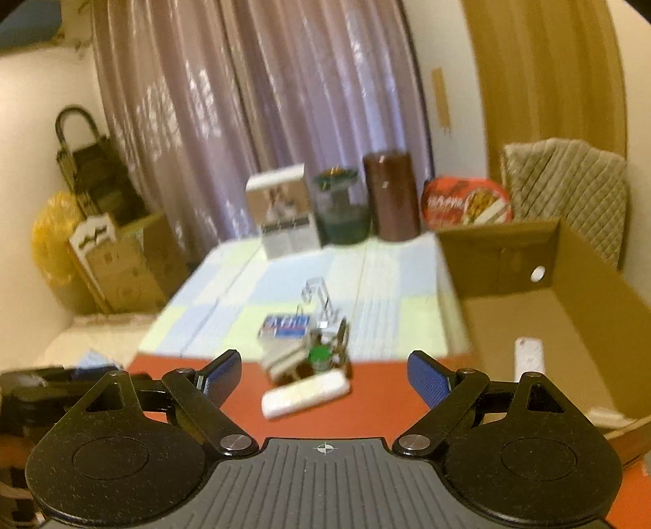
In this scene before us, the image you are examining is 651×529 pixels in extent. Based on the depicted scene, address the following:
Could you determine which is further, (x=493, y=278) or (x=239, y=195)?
(x=239, y=195)

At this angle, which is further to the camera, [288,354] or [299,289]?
[299,289]

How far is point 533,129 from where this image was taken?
53.3 cm

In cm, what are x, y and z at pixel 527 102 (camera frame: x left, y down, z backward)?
(-48.0, -42.3, -50.3)

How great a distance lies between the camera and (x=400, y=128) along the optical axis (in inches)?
52.89

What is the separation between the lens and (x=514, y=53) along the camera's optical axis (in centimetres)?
44.3

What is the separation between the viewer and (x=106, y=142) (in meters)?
1.50

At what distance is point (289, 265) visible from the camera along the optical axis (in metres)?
0.67

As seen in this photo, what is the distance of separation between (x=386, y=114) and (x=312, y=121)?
1.204 ft

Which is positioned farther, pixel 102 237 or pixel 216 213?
pixel 216 213

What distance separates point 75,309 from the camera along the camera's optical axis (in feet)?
4.23

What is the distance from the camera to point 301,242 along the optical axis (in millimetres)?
686

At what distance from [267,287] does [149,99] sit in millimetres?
1587

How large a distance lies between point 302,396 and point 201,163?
1.59 metres

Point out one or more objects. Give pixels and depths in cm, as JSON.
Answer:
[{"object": "open brown cardboard box", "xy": [570, 293], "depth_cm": 34.0}, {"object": "white remote control", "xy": [529, 358], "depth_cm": 30.6}]

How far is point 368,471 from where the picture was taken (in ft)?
0.16

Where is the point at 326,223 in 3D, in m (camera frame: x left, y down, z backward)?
(-0.007, -0.130, -0.666)

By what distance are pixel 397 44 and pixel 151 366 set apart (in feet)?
5.06
